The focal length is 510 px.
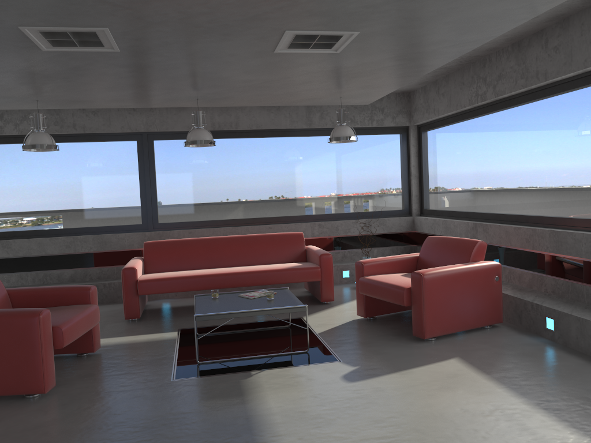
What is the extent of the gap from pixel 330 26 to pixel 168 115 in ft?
14.8

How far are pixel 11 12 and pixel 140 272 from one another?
12.6 feet

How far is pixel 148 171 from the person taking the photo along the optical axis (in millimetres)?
7691

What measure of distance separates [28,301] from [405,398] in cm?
352

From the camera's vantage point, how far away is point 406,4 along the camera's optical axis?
329 centimetres

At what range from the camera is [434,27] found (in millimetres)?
3806

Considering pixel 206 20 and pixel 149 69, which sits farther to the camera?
pixel 149 69

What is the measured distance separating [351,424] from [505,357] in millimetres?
1798

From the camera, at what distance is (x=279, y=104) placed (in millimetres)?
6800

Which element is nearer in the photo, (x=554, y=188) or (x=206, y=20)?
(x=206, y=20)

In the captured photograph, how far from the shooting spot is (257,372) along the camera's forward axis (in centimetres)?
422

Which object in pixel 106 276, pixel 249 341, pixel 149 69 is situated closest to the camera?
pixel 149 69

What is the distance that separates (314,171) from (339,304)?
254 cm

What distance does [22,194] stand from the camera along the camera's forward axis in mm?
7445

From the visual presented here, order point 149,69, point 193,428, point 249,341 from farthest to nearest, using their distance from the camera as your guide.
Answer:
point 249,341 → point 149,69 → point 193,428

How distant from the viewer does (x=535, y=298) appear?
16.7 ft

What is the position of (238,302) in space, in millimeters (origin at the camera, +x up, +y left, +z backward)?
(-788, 558, -4973)

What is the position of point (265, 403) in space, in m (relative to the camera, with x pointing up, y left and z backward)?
(-1.28, 0.21, -3.59)

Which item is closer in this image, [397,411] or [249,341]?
[397,411]

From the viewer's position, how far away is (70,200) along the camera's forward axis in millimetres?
7573

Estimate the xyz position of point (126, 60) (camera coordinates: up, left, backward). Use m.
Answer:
(1.36, 1.43, -4.31)

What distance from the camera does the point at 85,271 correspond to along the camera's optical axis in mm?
7520

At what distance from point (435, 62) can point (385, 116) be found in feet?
11.2
